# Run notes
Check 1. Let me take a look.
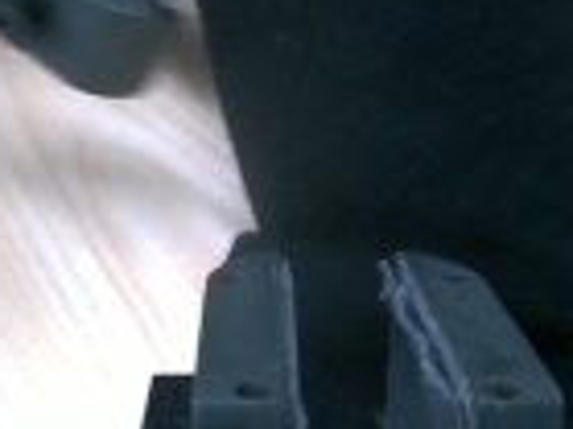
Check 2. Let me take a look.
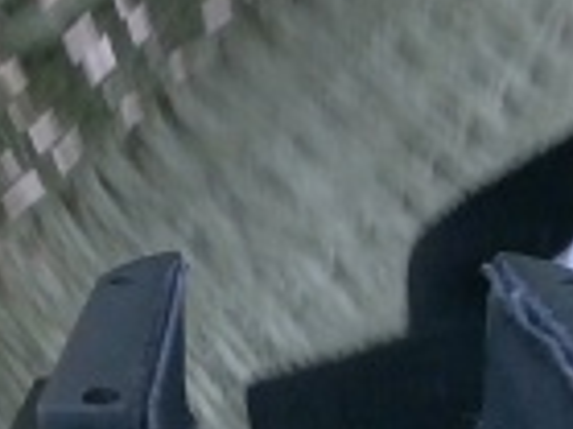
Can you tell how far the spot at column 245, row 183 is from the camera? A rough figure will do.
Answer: Around 19 cm
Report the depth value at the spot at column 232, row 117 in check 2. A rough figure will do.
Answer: Around 20 cm
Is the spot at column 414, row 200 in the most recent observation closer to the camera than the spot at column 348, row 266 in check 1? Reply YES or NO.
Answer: NO
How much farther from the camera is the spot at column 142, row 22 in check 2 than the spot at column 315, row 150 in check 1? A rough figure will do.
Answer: 4 cm
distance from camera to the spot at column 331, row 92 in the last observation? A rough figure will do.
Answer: Around 19 cm
